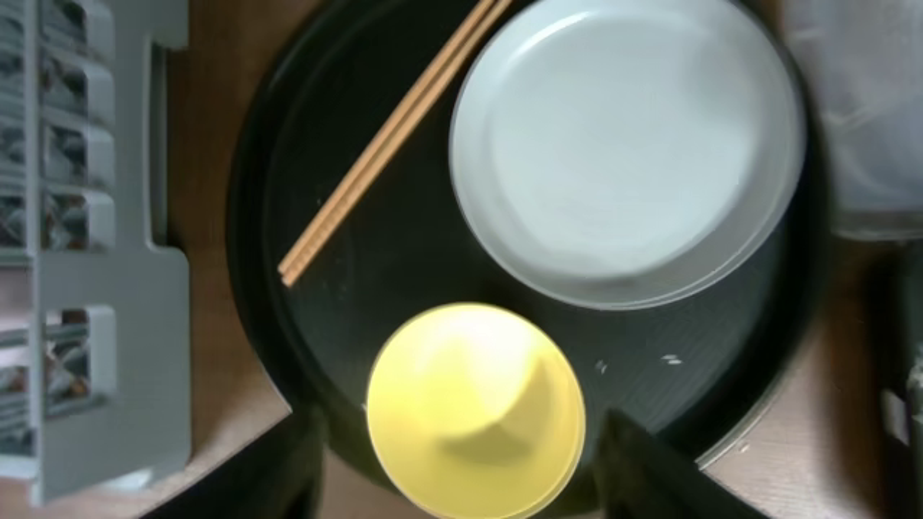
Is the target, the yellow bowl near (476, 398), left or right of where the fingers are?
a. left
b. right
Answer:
b
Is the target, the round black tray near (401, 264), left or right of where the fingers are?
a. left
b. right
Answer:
a
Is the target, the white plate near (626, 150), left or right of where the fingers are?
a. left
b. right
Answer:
b
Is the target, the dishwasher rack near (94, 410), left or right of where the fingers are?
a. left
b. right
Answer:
a
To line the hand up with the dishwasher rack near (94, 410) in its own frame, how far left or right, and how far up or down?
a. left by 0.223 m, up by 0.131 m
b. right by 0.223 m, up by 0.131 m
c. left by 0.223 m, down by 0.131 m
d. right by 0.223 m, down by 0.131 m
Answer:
c
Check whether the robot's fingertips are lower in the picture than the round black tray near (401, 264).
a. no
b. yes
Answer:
b
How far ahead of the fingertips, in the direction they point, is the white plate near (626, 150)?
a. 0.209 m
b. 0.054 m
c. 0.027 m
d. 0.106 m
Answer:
a
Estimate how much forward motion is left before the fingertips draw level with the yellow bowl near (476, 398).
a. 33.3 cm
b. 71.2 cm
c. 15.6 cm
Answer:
c
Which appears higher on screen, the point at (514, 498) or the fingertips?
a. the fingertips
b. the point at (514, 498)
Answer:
a
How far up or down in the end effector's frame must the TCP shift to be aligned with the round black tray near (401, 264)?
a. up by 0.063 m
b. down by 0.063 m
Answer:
b
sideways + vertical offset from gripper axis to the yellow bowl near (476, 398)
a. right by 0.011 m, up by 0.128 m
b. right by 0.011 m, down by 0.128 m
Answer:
b
